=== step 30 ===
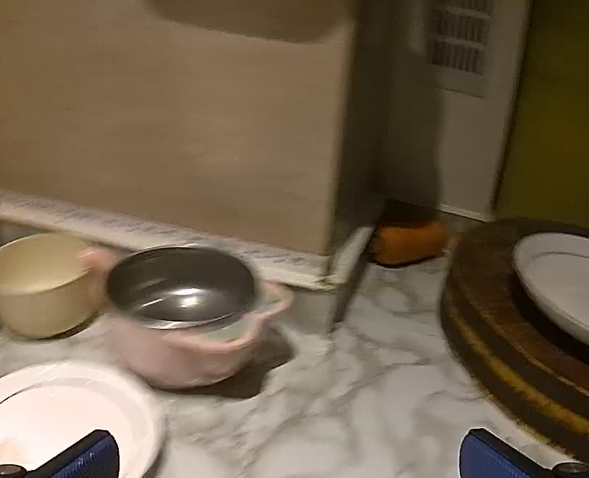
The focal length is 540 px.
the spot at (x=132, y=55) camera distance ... 44.4 centimeters
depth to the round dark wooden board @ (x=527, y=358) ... 38.0 centimeters
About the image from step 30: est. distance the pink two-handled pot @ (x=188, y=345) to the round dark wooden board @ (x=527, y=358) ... 25.2 centimeters
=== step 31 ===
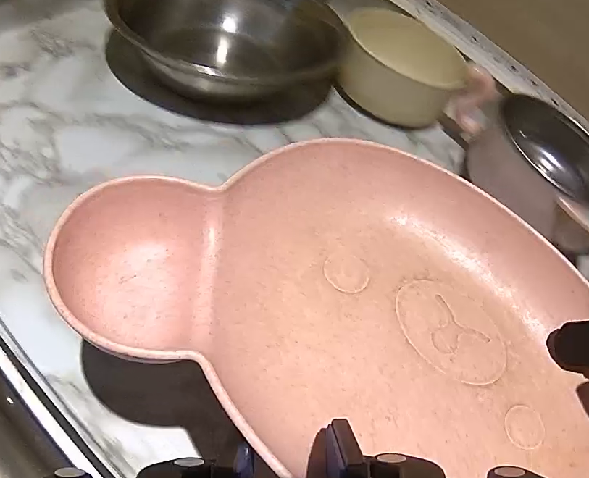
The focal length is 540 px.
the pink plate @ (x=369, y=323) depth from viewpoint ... 19.6 centimeters
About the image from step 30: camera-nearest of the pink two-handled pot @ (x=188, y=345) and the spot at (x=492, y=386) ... the pink two-handled pot @ (x=188, y=345)
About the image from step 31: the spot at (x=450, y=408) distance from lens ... 18.3 centimeters
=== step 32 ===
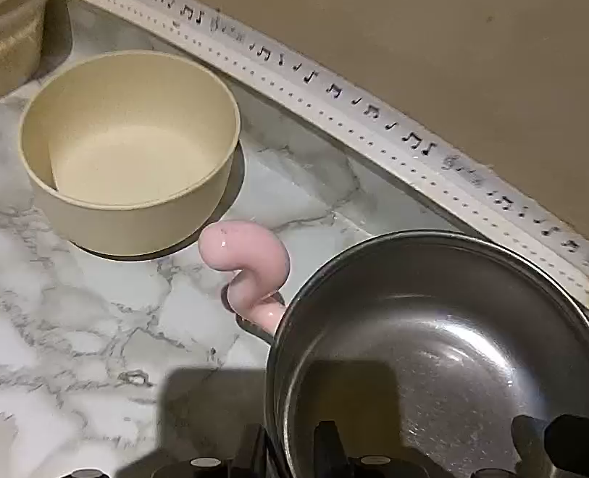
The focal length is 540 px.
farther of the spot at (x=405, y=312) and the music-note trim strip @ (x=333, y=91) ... the music-note trim strip @ (x=333, y=91)
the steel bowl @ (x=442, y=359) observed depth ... 20.2 centimeters
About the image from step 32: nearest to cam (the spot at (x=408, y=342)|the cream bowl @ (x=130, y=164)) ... the spot at (x=408, y=342)
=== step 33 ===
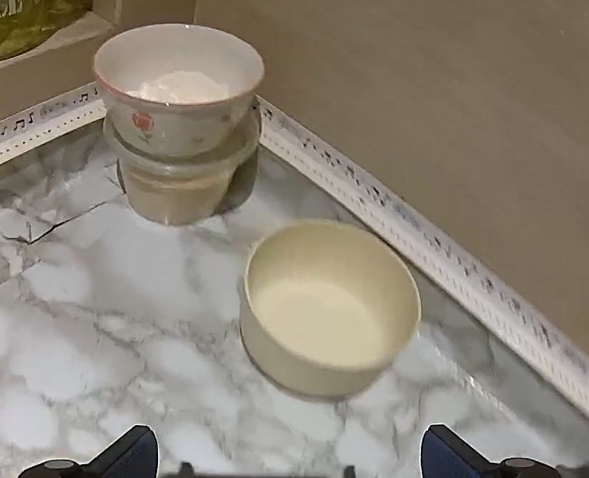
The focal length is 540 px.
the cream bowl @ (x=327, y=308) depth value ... 38.9 centimeters
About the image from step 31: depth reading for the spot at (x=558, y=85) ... 44.2 centimeters
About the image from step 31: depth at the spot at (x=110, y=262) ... 17.7 centimeters
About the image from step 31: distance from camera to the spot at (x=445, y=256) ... 22.3 centimeters
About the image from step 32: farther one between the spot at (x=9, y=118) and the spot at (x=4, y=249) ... the spot at (x=9, y=118)
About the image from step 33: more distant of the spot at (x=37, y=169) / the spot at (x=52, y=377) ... the spot at (x=37, y=169)
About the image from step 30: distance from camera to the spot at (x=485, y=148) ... 62.1 centimeters
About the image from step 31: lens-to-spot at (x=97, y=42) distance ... 41.0 centimeters
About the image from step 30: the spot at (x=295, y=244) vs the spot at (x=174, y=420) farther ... the spot at (x=295, y=244)
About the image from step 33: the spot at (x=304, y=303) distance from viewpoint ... 38.7 centimeters
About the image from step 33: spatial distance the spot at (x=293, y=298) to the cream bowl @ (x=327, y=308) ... 2.7 centimeters
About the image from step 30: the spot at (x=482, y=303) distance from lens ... 44.2 centimeters
